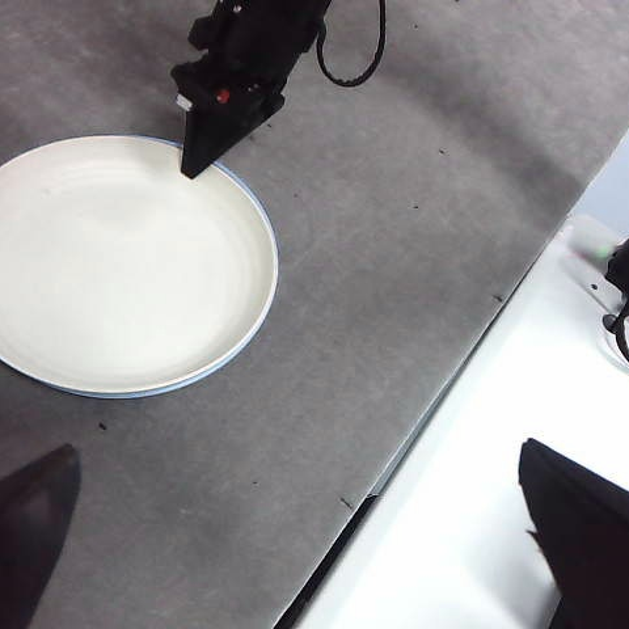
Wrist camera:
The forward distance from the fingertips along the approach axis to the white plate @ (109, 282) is 11.1 inches.
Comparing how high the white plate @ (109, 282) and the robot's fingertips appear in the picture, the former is higher.
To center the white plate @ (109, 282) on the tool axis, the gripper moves 5.2 inches to the left and 2.0 inches down.
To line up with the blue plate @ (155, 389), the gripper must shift left.
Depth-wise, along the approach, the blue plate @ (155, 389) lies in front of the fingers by 8.8 inches.
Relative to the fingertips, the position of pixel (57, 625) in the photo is lower.
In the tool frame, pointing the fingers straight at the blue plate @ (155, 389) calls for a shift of 3.6 inches to the left and 4.0 inches down.
